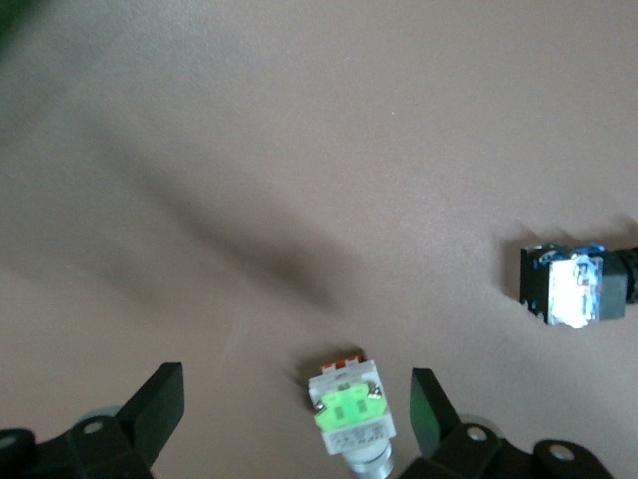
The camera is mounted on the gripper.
Operator: In this picture, how far from the camera is the button at pixel (349,411)? Write "absent" for anything that's not in the picture.
Robot: 19.4 cm
Operator: How much distance separates the camera from point (269,240)?
Robot: 20.2 cm
Operator: Find a black switch. Give the pixel, then the depth in cm. Write "absent" for anything that's not in the picture.
Robot: (575,285), 18.4 cm
